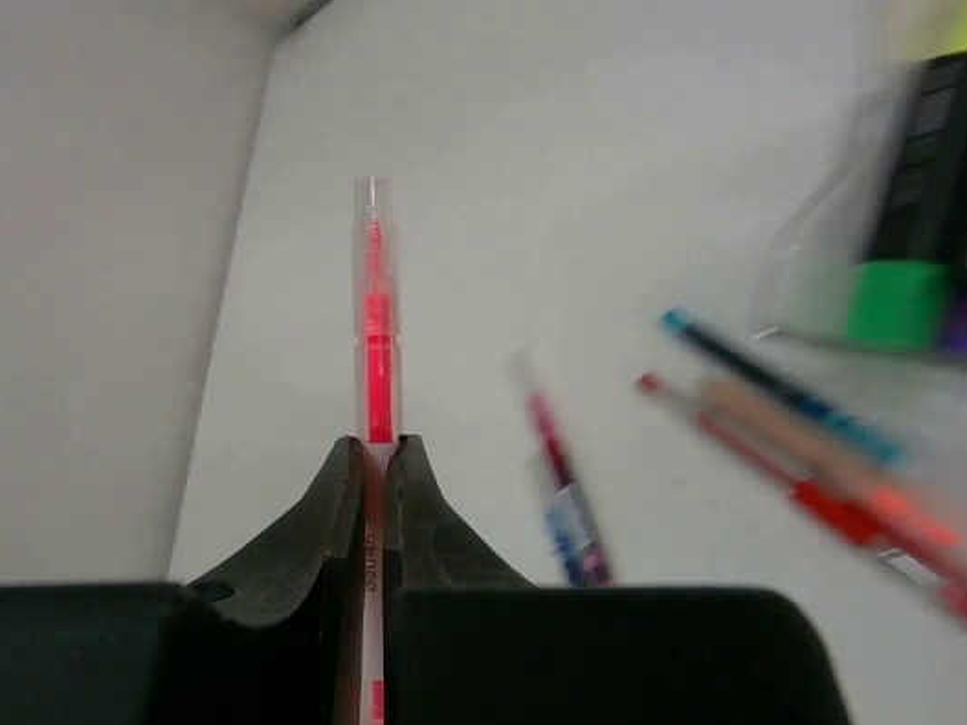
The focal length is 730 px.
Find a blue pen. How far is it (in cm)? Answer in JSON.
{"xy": [887, 452], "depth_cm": 25.0}
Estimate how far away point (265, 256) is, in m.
0.69
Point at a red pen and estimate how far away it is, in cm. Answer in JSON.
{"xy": [944, 580], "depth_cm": 22.8}
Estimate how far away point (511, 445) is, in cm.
38.9
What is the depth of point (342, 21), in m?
0.69
